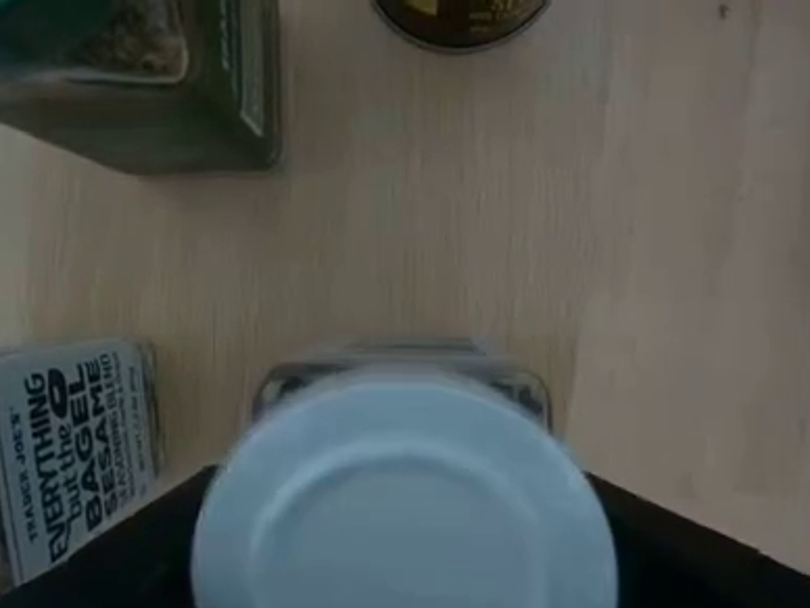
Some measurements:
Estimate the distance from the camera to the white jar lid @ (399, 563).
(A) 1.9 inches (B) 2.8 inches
(B) 2.8 inches

